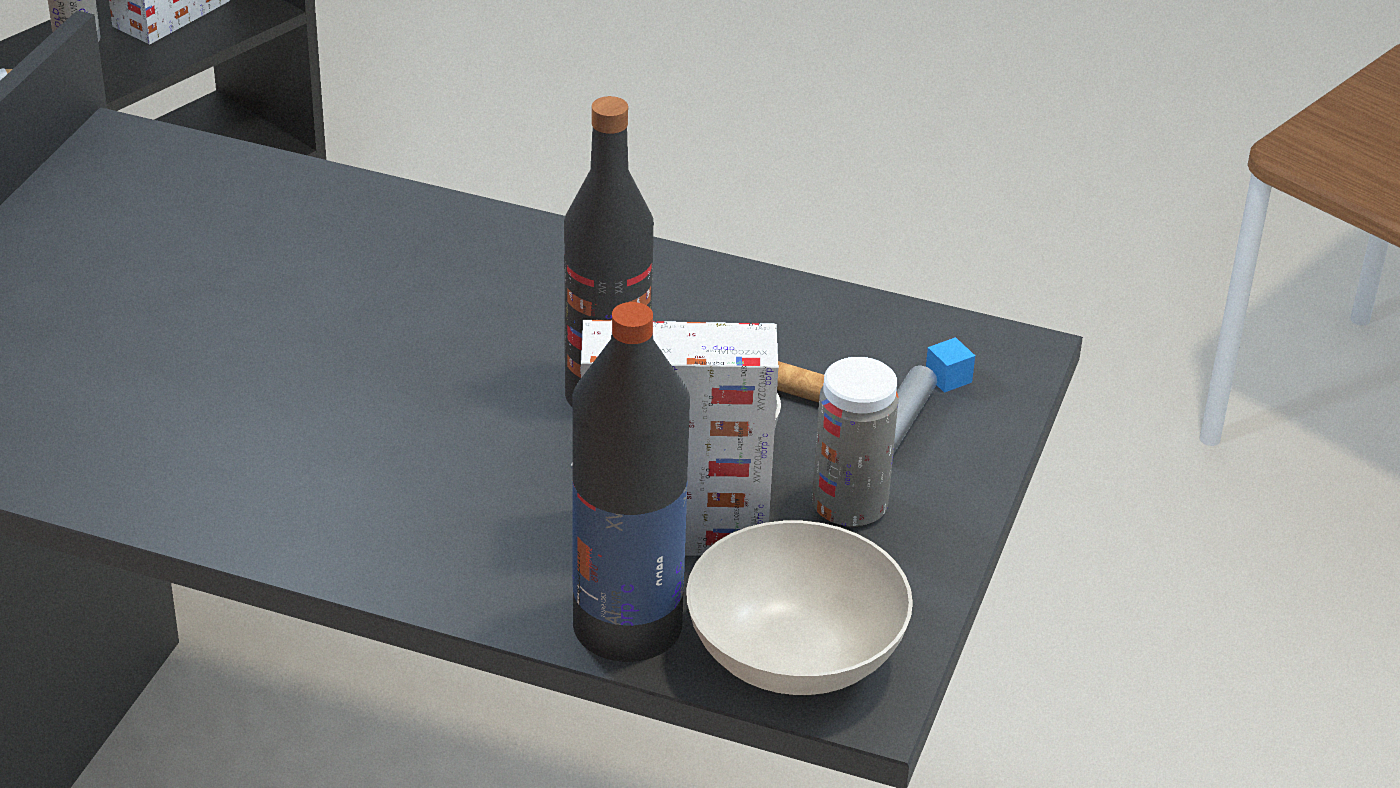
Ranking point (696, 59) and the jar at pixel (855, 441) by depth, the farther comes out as point (696, 59).
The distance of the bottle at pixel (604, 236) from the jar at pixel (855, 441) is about 0.27 metres.
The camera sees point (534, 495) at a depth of 2.20 metres.
